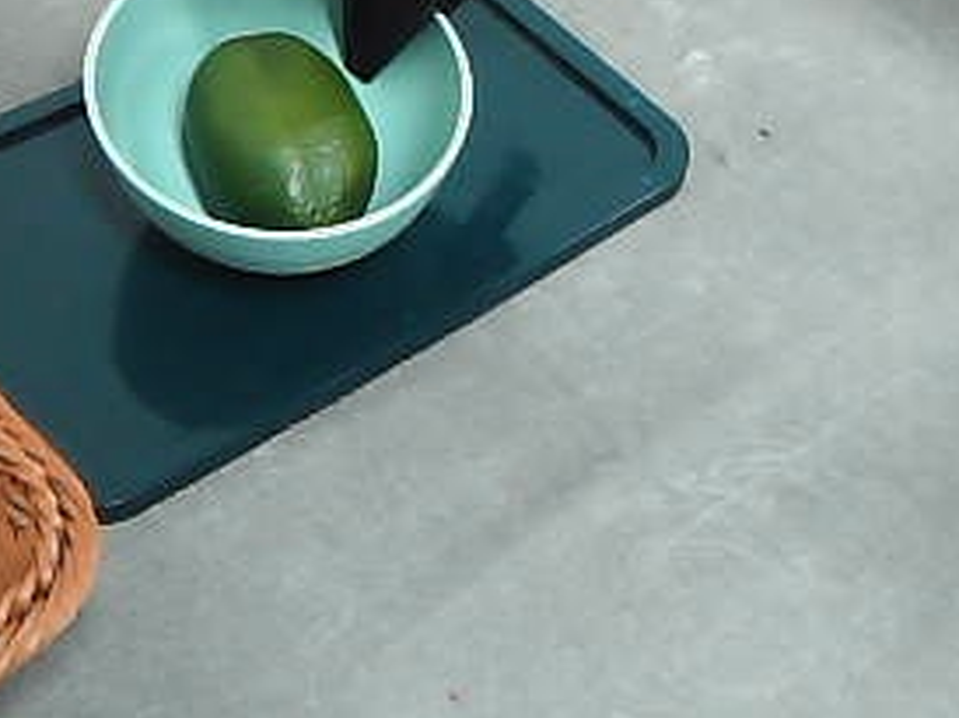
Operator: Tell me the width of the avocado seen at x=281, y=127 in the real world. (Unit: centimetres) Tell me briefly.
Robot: Somewhere near 6.0 centimeters.
